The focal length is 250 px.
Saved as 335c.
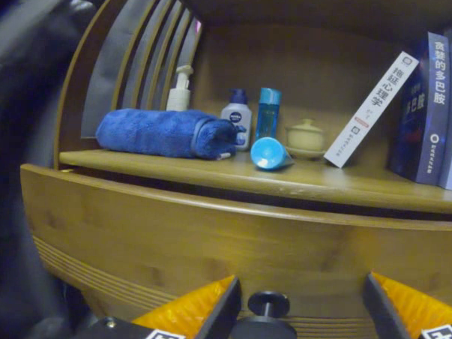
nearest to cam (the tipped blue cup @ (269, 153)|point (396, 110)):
The tipped blue cup @ (269, 153)
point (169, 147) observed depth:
28.1 centimetres
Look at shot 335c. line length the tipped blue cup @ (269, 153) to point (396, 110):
39.8 centimetres
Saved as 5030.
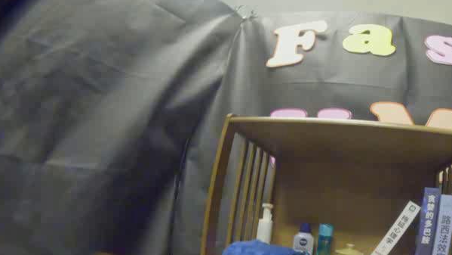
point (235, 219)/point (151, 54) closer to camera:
Point (235, 219)
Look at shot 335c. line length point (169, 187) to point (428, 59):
38.5 centimetres
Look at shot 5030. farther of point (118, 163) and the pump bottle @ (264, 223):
Point (118, 163)
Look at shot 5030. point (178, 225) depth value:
89.9 centimetres
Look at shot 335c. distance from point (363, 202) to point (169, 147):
21.4 centimetres
